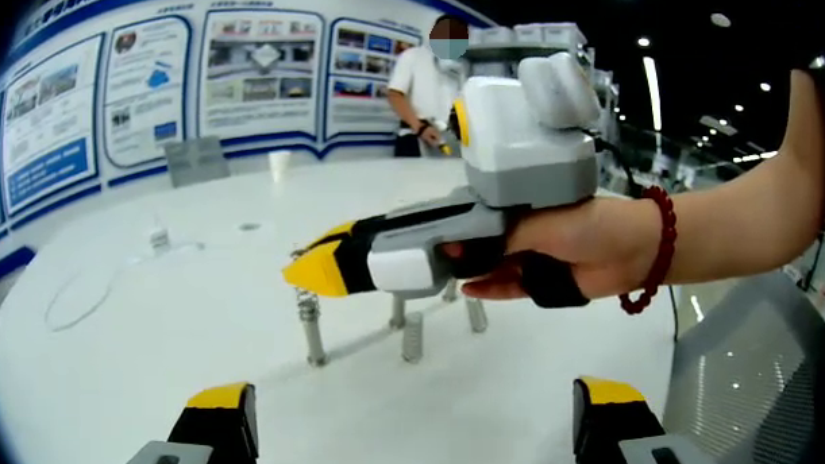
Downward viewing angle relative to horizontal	22 deg
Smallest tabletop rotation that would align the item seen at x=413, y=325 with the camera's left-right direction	89 deg
